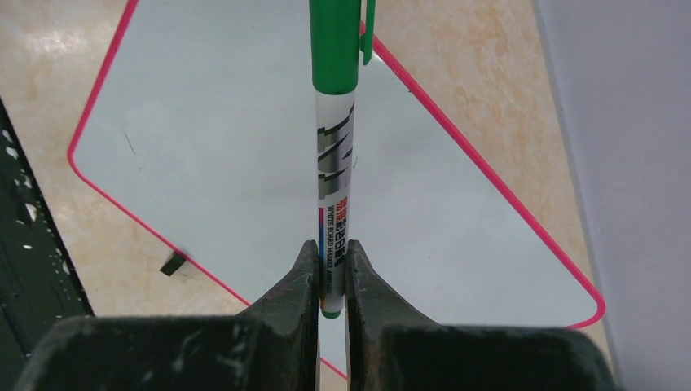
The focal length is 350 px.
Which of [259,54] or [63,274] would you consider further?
[63,274]

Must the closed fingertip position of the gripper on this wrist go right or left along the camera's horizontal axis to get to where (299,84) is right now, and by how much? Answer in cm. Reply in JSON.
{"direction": "left", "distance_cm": 2.7}

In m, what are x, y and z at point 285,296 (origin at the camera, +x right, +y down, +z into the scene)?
(-0.014, 0.023, 0.083)

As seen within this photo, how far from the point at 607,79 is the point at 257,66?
0.532 meters

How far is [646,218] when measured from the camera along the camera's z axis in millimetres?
530

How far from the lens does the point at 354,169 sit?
0.854ft

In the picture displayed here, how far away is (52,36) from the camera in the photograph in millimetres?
355

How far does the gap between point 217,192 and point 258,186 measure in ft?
0.142

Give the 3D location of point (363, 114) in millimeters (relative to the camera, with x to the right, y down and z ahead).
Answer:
(12, -55, 234)

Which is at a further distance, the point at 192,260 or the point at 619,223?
the point at 619,223

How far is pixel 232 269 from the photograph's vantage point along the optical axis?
1.213 ft

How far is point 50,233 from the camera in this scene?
0.359 meters

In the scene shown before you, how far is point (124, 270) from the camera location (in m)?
0.382

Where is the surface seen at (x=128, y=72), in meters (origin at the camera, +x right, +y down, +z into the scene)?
(-0.162, -0.094, 0.260)

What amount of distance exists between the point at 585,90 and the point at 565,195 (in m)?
0.170

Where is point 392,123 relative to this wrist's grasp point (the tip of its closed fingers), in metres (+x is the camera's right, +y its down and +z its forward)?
(0.035, -0.070, 0.084)

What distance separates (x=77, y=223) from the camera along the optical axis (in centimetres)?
36.7

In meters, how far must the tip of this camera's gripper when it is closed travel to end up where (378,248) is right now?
0.157

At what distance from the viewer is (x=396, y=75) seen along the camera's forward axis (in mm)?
214

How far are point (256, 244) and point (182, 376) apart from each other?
31.8 cm

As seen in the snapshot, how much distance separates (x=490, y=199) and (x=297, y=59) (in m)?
0.161

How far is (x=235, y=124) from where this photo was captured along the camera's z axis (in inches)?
10.37

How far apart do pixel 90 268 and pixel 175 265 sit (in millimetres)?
96

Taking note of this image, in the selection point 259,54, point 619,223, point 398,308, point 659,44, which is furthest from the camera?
point 619,223

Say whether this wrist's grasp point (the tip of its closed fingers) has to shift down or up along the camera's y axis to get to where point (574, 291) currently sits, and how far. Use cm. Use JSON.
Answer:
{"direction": "down", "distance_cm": 5.3}

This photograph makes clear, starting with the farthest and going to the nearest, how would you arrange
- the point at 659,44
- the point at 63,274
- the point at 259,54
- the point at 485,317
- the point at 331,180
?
the point at 659,44
the point at 63,274
the point at 485,317
the point at 259,54
the point at 331,180

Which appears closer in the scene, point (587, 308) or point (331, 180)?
point (331, 180)
